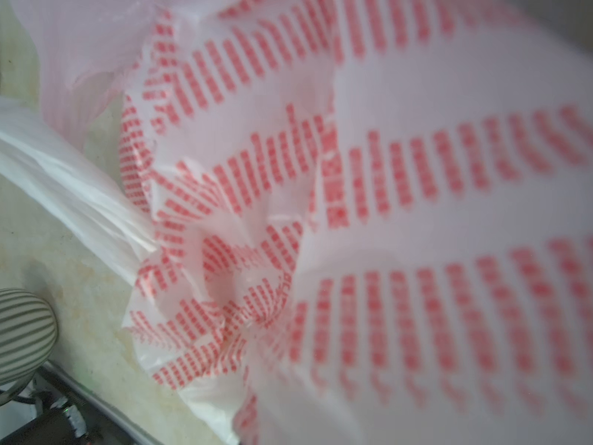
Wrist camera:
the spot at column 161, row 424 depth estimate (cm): 23
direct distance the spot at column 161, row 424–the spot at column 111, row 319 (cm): 11
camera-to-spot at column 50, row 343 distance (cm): 27
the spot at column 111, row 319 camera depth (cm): 24
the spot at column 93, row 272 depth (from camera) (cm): 24
